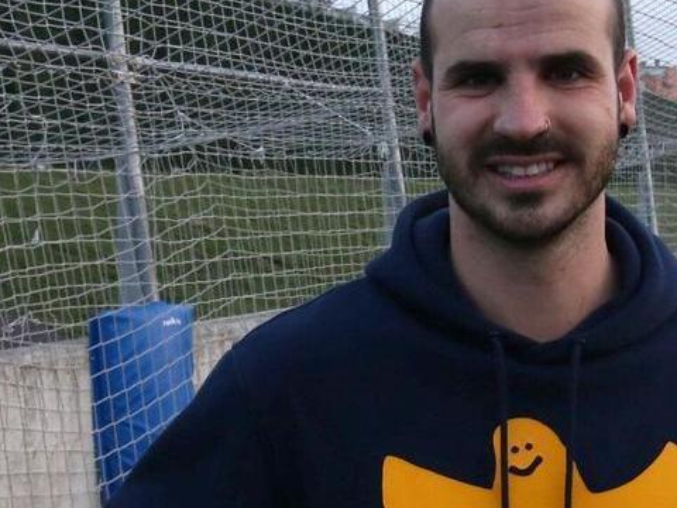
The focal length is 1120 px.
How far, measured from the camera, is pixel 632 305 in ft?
5.04

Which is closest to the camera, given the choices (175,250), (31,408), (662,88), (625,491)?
(625,491)

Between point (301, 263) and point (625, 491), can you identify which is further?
point (301, 263)

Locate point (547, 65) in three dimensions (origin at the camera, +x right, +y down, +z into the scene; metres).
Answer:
(0.26, -0.24, 1.42)

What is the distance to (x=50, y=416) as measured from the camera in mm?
4828

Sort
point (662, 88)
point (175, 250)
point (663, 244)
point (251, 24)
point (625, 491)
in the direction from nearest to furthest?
point (625, 491), point (663, 244), point (251, 24), point (175, 250), point (662, 88)

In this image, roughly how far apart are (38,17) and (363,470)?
240cm

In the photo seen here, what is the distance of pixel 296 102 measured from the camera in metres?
4.93

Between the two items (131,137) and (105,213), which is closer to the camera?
(131,137)

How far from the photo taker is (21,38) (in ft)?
11.6

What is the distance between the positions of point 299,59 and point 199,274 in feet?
6.47

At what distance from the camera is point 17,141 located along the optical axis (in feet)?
13.7

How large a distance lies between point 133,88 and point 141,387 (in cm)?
114

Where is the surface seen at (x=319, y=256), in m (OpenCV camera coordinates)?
(-0.10, 0.01, 6.01)

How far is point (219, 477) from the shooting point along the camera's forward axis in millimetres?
1461

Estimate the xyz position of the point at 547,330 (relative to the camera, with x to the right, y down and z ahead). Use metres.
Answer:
(0.28, 0.10, 1.55)

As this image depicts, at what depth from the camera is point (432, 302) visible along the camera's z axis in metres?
1.51

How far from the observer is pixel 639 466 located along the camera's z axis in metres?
1.46

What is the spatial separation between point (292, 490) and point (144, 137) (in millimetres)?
3516

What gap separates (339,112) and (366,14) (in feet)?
3.05

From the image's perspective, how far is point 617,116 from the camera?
1481 millimetres

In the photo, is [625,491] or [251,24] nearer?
[625,491]

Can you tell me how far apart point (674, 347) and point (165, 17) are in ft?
8.47
